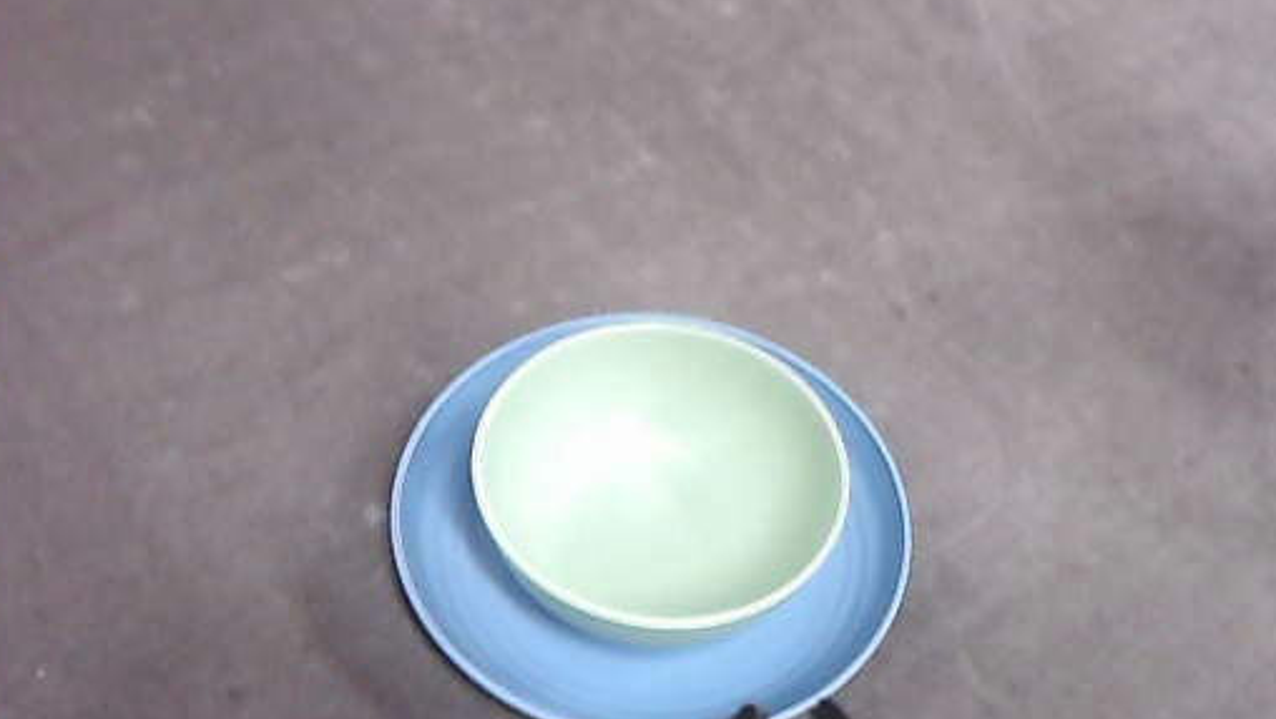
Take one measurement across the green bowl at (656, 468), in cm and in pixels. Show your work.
Actual span ≈ 14.0 cm
Opposite edges: (502, 556), (816, 399)
Apparent span = √((816 − 502)² + (556 − 399)²) = 351 px
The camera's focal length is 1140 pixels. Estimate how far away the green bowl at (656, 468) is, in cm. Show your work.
Distance from the camera = focal length × actual span ÷ apparent span = 1140 × 14.0 ÷ 351 = 45.5 cm
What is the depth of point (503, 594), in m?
0.43
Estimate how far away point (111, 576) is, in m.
0.41
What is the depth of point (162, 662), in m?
0.40
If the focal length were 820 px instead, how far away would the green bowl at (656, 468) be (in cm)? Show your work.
Distance from the camera = focal length × actual span ÷ apparent span = 820 × 14.0 ÷ 351 = 32.7 cm
